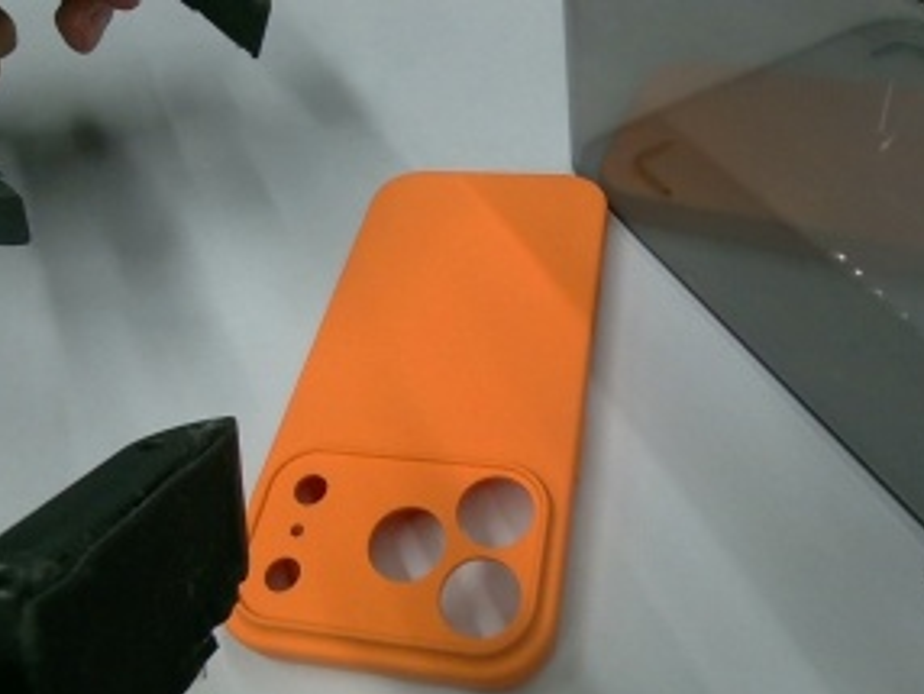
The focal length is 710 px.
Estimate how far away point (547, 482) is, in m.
0.160
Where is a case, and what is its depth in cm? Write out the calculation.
Location: (447, 401)
Endpoints: (293, 395), (580, 441)
Size in the image = √((580 − 293)² + (441 − 395)²) = 291 px
Physical size ≈ 7.5 cm
Depth = focal length × physical size ÷ size in the image = 710 × 7.5 ÷ 291 = 18.3 cm
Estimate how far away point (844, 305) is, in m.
0.194
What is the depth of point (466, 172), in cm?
22.8
